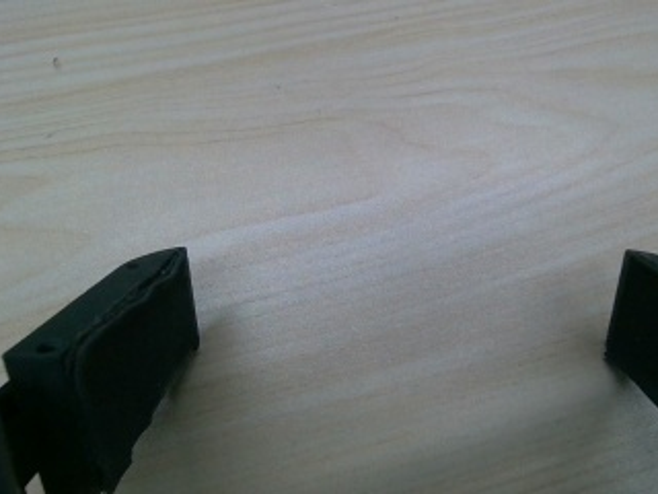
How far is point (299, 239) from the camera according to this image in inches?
4.47

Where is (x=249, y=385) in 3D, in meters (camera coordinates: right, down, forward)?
(-0.017, 0.030, 0.099)

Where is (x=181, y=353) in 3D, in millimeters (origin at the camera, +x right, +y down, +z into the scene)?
(-28, 20, 86)

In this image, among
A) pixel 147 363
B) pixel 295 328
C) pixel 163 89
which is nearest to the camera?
pixel 147 363

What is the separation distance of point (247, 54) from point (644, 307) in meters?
0.130

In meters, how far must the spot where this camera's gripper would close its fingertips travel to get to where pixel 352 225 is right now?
0.018

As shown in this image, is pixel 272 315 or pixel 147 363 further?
pixel 272 315

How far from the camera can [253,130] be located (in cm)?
13.0

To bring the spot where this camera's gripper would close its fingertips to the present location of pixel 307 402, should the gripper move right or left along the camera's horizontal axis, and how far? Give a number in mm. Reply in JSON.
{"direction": "left", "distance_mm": 23}

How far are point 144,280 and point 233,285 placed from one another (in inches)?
1.38

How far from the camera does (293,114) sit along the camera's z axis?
5.21 inches

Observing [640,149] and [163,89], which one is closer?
[640,149]

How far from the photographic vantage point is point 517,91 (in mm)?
131

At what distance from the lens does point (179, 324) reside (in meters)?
0.083

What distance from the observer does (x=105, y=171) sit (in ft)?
0.417

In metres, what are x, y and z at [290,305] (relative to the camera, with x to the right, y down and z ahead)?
(-0.009, 0.014, 0.106)

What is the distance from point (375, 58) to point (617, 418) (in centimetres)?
11.9

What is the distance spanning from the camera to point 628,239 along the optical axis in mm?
108

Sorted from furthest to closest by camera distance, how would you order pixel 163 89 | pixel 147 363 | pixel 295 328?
pixel 163 89
pixel 295 328
pixel 147 363

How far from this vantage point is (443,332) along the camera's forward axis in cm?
10.1

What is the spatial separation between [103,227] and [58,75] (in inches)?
2.41

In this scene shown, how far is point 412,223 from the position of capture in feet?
0.373

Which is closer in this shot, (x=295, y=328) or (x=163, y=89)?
(x=295, y=328)

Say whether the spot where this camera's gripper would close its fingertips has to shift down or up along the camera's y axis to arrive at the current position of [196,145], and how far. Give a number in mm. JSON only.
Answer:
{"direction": "up", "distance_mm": 36}

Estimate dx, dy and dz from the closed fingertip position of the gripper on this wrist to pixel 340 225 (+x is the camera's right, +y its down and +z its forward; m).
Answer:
(-0.015, -0.013, 0.002)

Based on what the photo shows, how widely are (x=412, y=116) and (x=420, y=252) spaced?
44 mm

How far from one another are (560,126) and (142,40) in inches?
5.31
